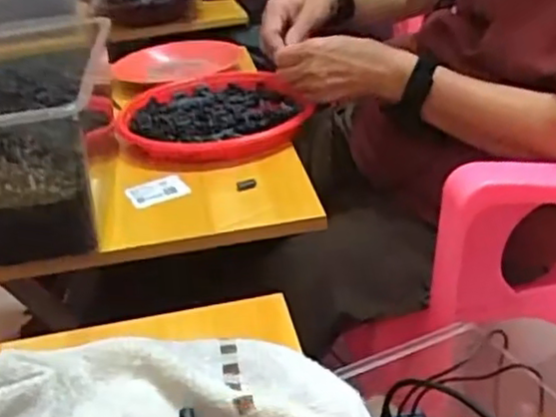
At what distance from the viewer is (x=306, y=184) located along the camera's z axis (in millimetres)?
696

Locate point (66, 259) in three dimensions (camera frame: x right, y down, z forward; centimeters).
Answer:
(-18.7, 4.5, 59.2)

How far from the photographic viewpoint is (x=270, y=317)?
0.527 metres

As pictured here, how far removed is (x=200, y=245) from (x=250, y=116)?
0.750 ft

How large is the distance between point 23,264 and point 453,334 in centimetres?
40.8

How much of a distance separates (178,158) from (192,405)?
14.85 inches

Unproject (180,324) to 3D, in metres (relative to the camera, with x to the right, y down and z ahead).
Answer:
(-0.075, 0.089, 0.513)

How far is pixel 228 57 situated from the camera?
1.030 metres

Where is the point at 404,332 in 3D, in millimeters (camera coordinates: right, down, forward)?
(141, 138, 758)

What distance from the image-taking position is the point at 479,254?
0.720 m

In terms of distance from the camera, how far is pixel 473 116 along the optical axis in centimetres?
73.1

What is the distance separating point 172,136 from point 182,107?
0.256 ft

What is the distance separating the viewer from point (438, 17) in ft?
2.691

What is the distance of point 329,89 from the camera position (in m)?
0.733

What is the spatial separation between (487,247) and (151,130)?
15.68 inches

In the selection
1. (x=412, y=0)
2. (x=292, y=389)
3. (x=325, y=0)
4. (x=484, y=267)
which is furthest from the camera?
(x=412, y=0)

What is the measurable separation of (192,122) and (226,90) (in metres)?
0.123

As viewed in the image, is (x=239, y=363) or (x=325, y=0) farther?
(x=325, y=0)

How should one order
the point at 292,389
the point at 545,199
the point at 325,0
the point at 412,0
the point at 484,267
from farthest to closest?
the point at 412,0 → the point at 325,0 → the point at 484,267 → the point at 545,199 → the point at 292,389

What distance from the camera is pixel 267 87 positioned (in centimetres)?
87.5

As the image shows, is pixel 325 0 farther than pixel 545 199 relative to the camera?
Yes

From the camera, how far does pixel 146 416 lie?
41.2 centimetres

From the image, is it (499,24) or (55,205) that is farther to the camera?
(499,24)
